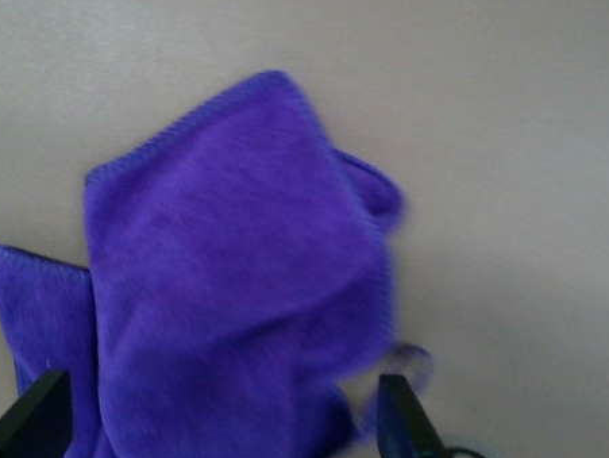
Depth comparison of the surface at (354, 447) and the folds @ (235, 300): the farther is the surface at (354, 447).
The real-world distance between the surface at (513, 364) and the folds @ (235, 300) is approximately 5 inches.
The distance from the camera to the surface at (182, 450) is 8 inches.
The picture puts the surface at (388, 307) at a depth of 9 inches.
